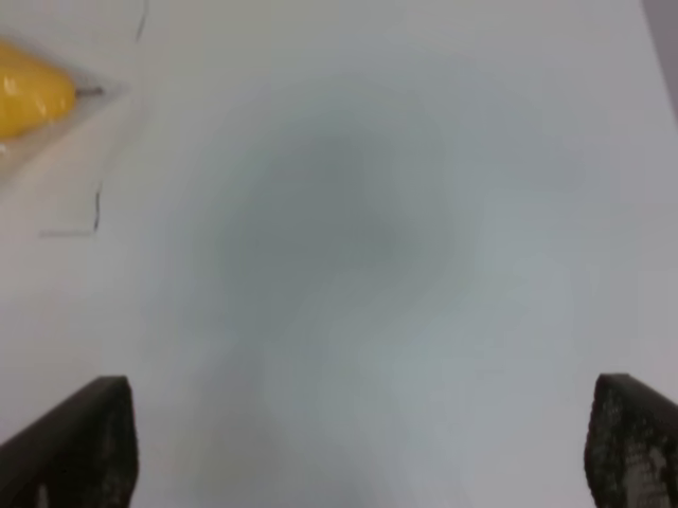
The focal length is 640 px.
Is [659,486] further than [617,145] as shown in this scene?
No

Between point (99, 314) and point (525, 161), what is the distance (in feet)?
0.976

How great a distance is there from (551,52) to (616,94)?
61 millimetres

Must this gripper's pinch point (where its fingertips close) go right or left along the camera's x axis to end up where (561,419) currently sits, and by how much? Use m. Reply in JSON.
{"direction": "right", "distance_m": 0.118}

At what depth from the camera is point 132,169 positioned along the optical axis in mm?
431

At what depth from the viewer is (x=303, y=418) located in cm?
35.0

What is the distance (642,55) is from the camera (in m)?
0.516

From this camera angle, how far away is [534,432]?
0.351 m

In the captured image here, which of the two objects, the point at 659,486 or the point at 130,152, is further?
the point at 130,152

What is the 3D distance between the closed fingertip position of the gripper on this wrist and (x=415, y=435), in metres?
0.241

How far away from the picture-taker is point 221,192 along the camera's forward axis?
0.426m

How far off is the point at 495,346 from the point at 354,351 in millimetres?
83

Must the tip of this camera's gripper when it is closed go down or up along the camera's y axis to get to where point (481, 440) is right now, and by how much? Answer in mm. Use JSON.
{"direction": "down", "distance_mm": 70}

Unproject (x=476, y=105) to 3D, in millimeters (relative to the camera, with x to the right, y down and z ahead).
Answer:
(99, -111, 478)

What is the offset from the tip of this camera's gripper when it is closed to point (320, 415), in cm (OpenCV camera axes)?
(-1.4, 5.8, 23.1)

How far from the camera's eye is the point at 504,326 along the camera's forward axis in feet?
1.265

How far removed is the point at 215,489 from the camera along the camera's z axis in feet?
1.076

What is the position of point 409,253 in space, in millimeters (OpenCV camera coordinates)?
(43, -1, 409)

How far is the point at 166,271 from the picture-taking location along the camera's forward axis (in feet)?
1.290

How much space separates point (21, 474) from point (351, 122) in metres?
0.394

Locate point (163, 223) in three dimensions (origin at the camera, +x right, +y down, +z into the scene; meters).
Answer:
(-0.113, -0.020, 0.411)

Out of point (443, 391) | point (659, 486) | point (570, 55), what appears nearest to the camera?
point (659, 486)

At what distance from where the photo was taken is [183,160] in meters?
0.436

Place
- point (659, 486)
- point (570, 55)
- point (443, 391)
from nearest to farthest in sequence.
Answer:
point (659, 486) → point (443, 391) → point (570, 55)

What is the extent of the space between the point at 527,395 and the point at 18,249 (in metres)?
0.312

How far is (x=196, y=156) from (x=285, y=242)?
0.091m
